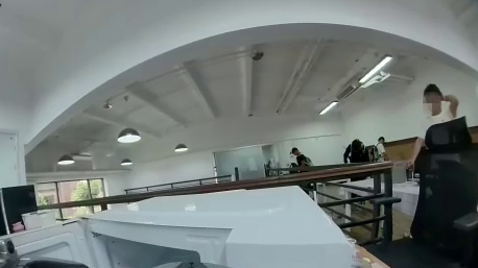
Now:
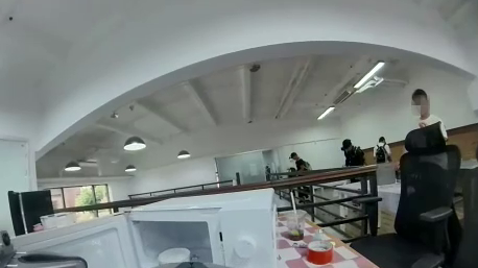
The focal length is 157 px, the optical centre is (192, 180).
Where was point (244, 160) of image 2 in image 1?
[243, 154]
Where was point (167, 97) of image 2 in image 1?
[164, 88]
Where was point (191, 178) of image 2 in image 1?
[188, 173]
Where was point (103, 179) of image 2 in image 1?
[98, 173]
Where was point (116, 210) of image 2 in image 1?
[104, 206]
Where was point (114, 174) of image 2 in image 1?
[109, 168]
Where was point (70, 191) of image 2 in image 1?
[66, 185]
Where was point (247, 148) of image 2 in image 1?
[247, 143]
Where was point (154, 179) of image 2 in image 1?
[151, 173]
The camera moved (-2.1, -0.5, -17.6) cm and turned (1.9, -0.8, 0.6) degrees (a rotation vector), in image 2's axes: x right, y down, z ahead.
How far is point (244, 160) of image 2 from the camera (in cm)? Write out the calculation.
Match in image 1: (243, 154)
Lens distortion: small
With the camera's turn undone = (243, 154) rotated by (-1.9, 0.8, -0.6) degrees = (245, 159)
Disparity in x = 245 - 244 = 1 px, too small to triangulate
Estimated depth ≈ 567.6 cm
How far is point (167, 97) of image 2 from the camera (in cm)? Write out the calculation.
Match in image 1: (164, 88)
Lens distortion: too large to triangulate
Estimated depth ≈ 404.1 cm
